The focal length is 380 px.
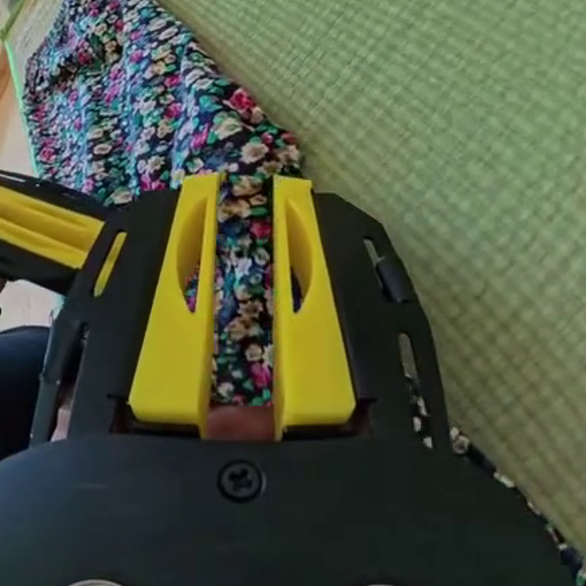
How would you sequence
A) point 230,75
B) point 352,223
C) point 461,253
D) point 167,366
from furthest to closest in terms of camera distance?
point 230,75 → point 461,253 → point 352,223 → point 167,366

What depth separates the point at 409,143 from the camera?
137 millimetres

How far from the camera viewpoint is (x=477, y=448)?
0.130 meters

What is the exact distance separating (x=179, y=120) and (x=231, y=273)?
89 millimetres

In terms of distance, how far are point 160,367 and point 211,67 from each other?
16.4cm

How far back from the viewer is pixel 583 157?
0.104 m

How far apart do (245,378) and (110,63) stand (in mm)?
249

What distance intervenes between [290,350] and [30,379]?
0.288 metres

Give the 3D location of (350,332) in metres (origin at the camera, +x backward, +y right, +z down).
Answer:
(-0.079, 0.012, 0.008)

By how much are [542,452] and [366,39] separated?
0.179 meters

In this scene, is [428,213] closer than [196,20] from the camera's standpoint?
Yes

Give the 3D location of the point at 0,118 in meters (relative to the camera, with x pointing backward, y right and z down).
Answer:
(-1.626, -1.725, -0.929)

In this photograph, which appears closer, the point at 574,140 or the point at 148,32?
the point at 574,140

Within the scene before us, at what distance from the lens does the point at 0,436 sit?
25.0 cm

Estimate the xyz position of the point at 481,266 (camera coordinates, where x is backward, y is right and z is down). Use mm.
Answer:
(-128, 67, -6)

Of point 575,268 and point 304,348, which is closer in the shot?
point 304,348

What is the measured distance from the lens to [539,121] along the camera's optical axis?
0.361 feet

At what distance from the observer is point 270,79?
16.7 centimetres

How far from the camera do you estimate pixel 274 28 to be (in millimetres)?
163

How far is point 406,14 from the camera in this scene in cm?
12.8

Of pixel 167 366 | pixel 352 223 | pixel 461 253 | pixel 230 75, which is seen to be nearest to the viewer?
pixel 167 366

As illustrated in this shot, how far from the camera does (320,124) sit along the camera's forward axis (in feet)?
0.513
